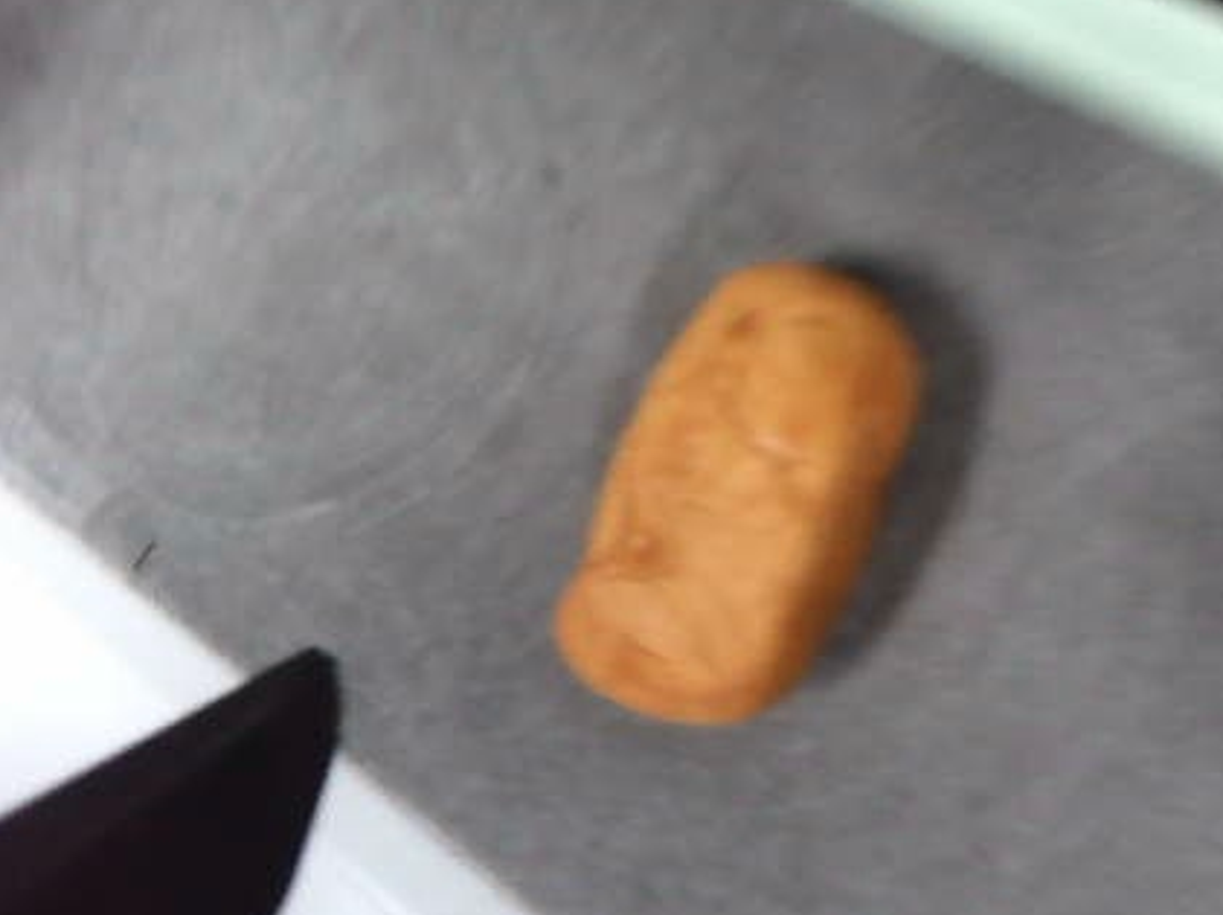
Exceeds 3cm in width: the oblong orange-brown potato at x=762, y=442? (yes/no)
Yes
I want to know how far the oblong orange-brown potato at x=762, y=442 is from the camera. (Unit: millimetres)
About 236mm from the camera.
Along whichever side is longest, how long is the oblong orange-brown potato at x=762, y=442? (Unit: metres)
Looks like 0.089m.
